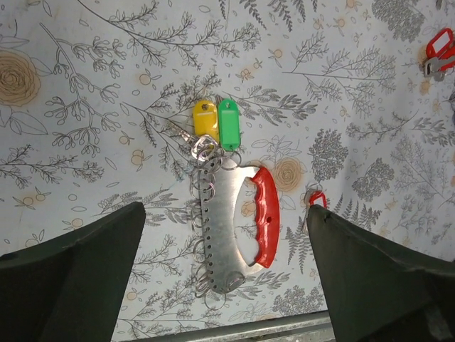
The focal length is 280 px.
the move from the green tag located at <228, 110> to the yellow-tagged key located at <204, 113> in camera left/right, up/down, forward/back? Answer in centimetres.
=> 2.2 centimeters left, then 0.5 centimeters down, then 1.3 centimeters back
Is the yellow-tagged key narrower than 1 centimeter or not?
=> no
Is the green tag less than 5 centimeters in width?
=> yes
